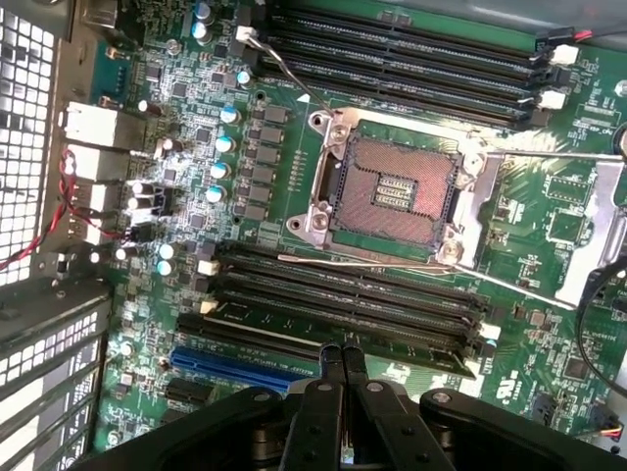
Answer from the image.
I want to know how far the spot at pixel (383,222) is from the camera. Reply in plain English.
Answer: 20 centimetres.
I want to know how far the spot at pixel (394,313) is from the camera. Reply in plain English.
Answer: 21 centimetres.
I want to know how far the spot at pixel (221,36) is from the camera. Reply in plain English.
Answer: 20 centimetres.
I want to know how far the spot at pixel (611,271) is from the camera. Reply in plain English.
Answer: 18 centimetres.
I want to know how far the spot at pixel (318,194) is from the camera. Reply in plain English.
Answer: 21 centimetres.
I want to know how far the spot at pixel (504,234) is from the camera. Reply in plain English.
Answer: 20 centimetres.
Calculate the distance from the spot at pixel (221,36) to the spot at pixel (504,234). Reply in plain English.
Answer: I get 18 centimetres.
Please report the distance between the lens and the spot at pixel (146,384). Reply in plain English.
Answer: 23 centimetres or so.
